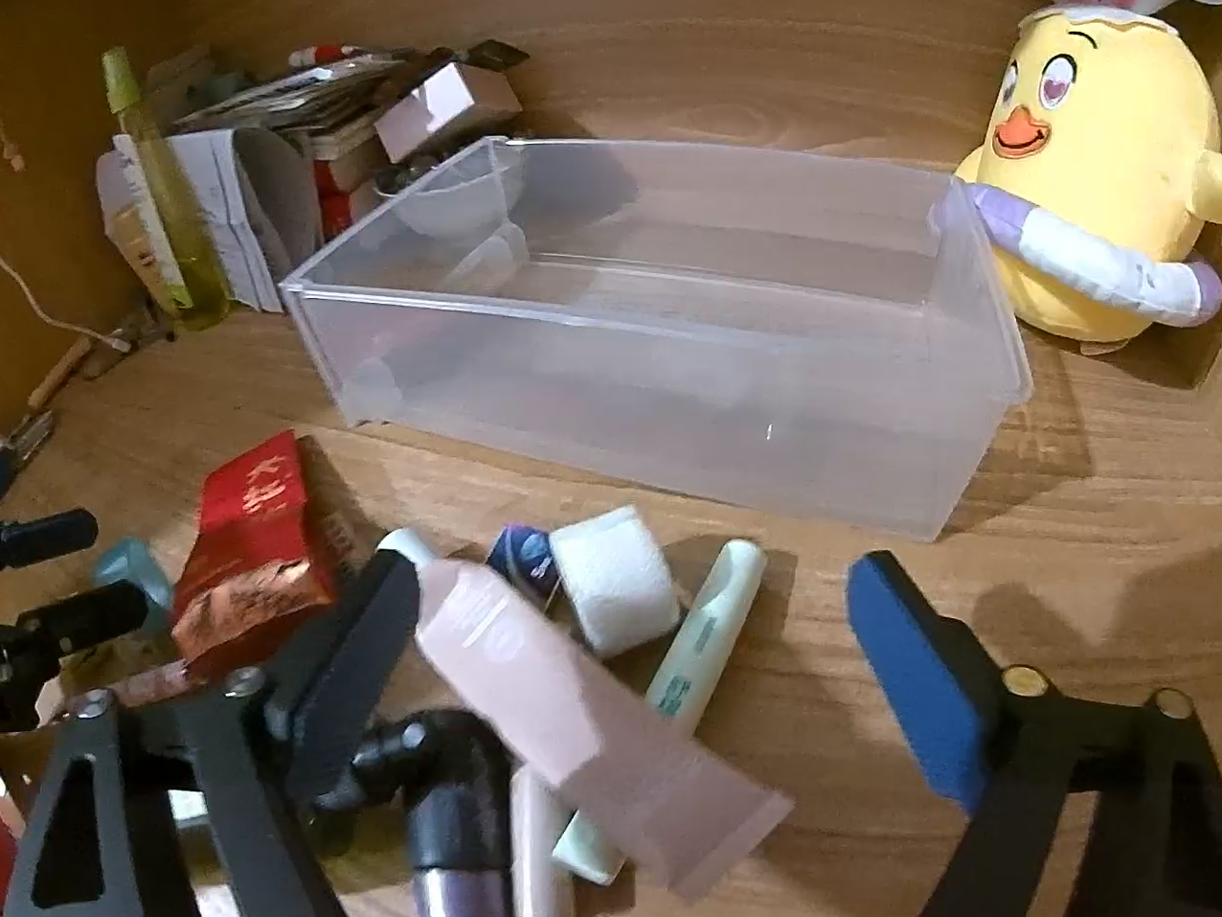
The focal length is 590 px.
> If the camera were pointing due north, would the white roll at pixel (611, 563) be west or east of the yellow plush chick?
West
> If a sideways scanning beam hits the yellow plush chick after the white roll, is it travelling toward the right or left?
Right
